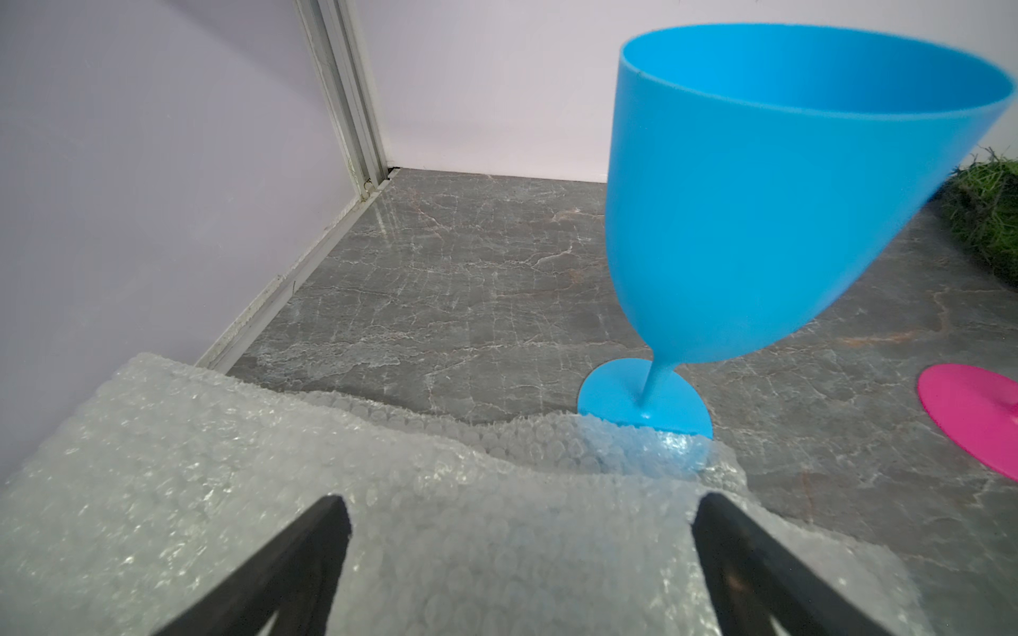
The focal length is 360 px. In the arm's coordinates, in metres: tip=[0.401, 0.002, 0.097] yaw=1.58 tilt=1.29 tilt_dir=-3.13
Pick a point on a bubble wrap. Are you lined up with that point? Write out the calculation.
Bubble wrap: at (209, 457)
Going straight down, the gripper lands at: (514, 595)
Gap right in the image ≈ -0.155 m
Gap up in the image ≈ 0.050 m
Image right, in the arm's axes = (cos(yaw), sin(yaw)) = (cos(1.58), sin(1.58)) = (-0.009, 1.000)
Image up, in the arm's axes = (-sin(yaw), cos(yaw)) = (-1.000, -0.009)
Move = gap right × image right + gap up × image up = -0.155 × (-0.009, 1.000) + 0.050 × (-1.000, -0.009) = (-0.049, -0.155) m
Target = tip + move = (0.401, 0.002) + (-0.049, -0.155) = (0.352, -0.153) m
Distance to move = √((-0.049)² + (-0.155)²) = 0.163 m
Lined up (within 0.02 m)? 0.163 ≥ 0.02, so no
